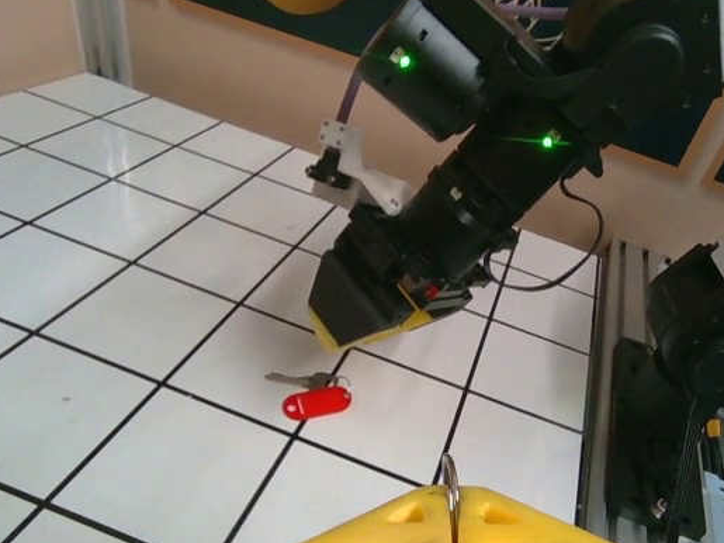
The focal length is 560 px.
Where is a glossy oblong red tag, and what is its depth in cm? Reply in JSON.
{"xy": [324, 401], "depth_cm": 39.8}
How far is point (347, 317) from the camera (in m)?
0.330
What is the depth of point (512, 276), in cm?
59.2
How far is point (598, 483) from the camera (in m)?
0.405
